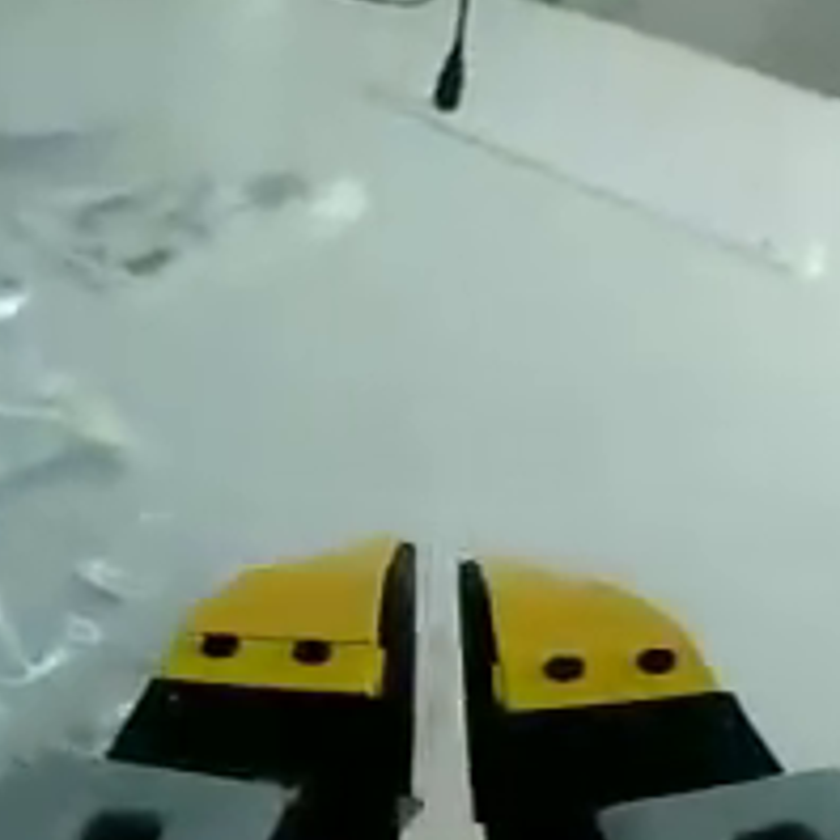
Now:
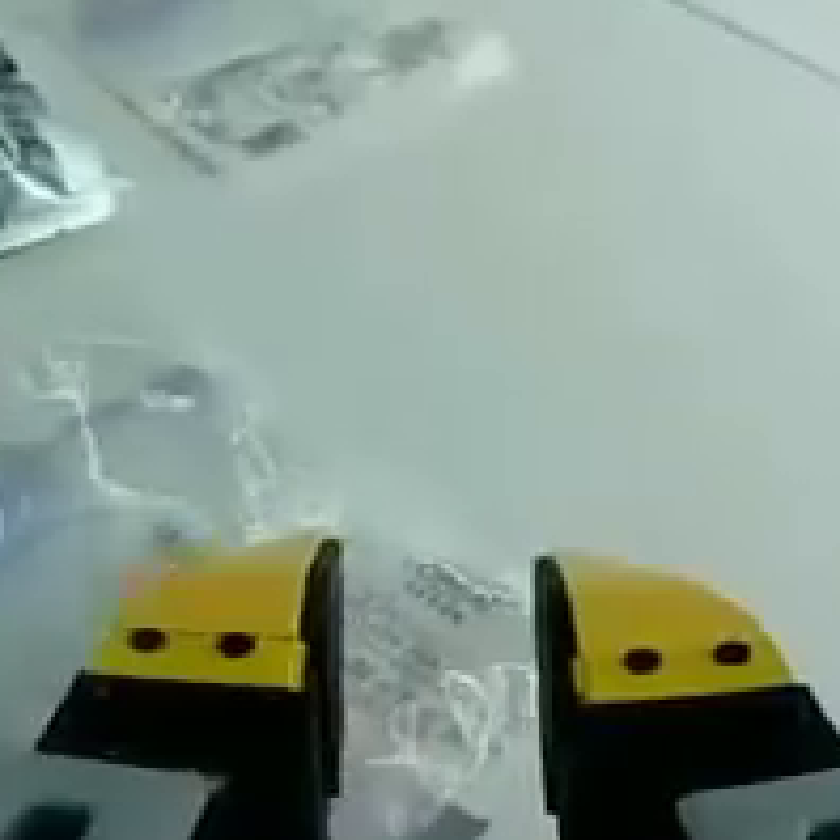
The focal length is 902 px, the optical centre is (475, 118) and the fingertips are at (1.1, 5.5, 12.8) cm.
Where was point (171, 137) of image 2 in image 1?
[58, 257]
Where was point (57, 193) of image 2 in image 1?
out of view
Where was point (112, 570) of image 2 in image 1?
[30, 627]
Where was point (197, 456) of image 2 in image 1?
[107, 531]
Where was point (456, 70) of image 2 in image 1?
[316, 209]
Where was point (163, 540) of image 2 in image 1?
[83, 603]
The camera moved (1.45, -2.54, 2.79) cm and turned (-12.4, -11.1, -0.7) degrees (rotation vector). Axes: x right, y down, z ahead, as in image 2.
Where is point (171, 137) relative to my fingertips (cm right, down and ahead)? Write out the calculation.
Match in image 1: (58, 257)
Lens distortion: too large to triangulate
Depth ≈ 29.6 cm
Right of the camera ≈ -10.4 cm
Down from the camera ≈ 0.7 cm
From the fingertips = (right, down, depth) − fingertips = (-10.4, 0.7, 29.6) − (1.1, 5.5, 12.8) = (-11.5, -4.8, 16.8) cm
If I closed now, would that point be between the fingertips? no
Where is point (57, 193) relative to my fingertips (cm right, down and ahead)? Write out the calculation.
Match in image 1: out of view, so can't triangulate
Depth ≈ 25.0 cm
Right of the camera ≈ -12.6 cm
Down from the camera ≈ 2.2 cm
From the fingertips = (right, down, depth) − fingertips = (-12.6, 2.2, 25.0) − (1.1, 5.5, 12.8) = (-13.7, -3.3, 12.2) cm
If I closed now, would that point be between the fingertips? no
